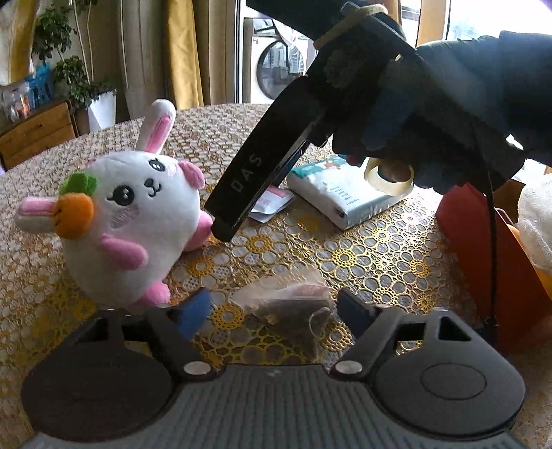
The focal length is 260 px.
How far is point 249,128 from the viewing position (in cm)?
39.7

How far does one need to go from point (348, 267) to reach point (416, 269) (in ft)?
0.20

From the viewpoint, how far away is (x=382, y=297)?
16.9 cm

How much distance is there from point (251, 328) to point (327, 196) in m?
0.13

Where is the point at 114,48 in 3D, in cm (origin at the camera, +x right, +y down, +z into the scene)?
(-100.2, -115.2, 109.0)

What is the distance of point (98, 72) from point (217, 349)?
182.0cm

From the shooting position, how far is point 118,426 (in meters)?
0.03

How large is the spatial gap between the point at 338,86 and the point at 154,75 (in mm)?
1626

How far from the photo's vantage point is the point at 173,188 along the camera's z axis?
14.6 cm

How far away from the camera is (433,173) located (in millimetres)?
120

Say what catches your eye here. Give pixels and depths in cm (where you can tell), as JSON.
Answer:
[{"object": "white tissue pack", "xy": [345, 193], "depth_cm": 22.4}, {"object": "tape roll", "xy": [388, 180]}, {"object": "red box", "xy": [490, 256]}, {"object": "round white plush bunny", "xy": [131, 221], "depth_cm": 12.0}]

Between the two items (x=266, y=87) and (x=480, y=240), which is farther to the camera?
(x=266, y=87)

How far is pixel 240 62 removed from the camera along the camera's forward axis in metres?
1.32

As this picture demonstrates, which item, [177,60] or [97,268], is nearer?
[97,268]

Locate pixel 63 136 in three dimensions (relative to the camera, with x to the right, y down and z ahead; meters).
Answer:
(-1.234, -0.551, 1.072)

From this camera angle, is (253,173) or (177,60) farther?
(177,60)

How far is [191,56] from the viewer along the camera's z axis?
1.19 meters

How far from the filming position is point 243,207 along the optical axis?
0.12 meters
